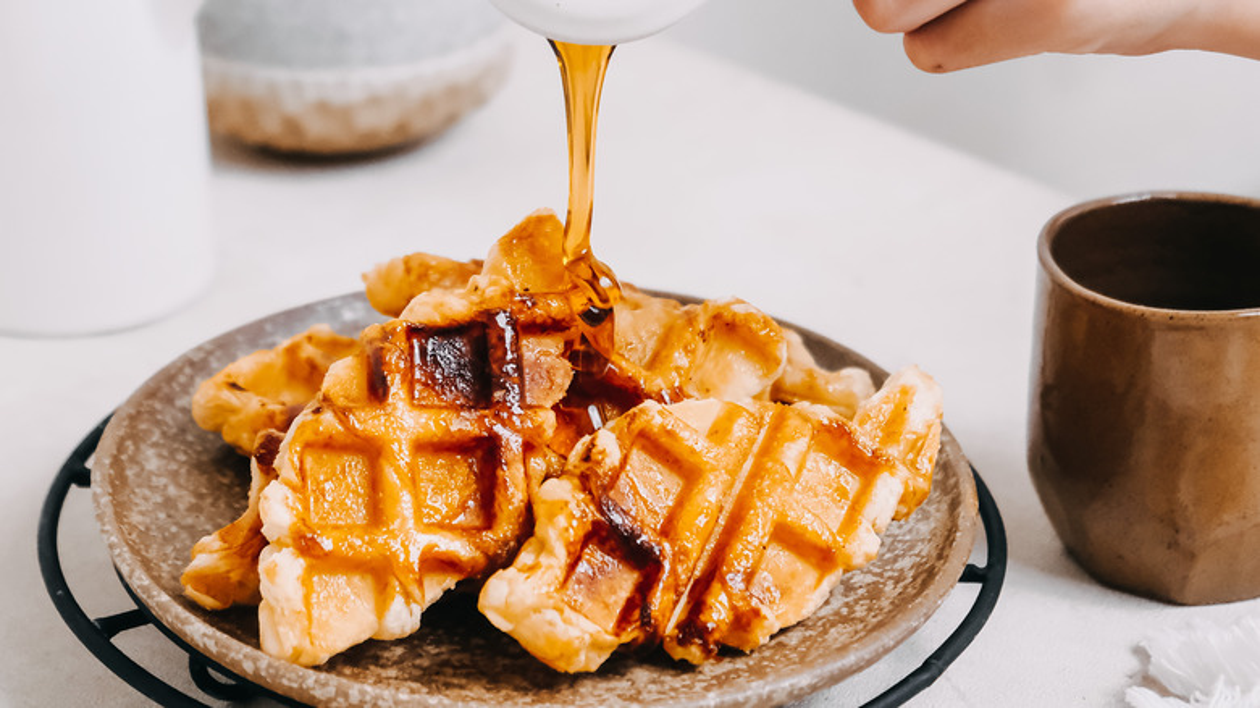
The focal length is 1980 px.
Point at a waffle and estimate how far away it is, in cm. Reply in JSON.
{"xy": [709, 522], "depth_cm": 46.7}
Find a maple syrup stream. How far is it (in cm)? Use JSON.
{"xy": [580, 193], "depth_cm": 50.6}
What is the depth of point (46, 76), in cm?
63.5
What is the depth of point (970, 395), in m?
0.657
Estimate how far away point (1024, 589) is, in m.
0.552
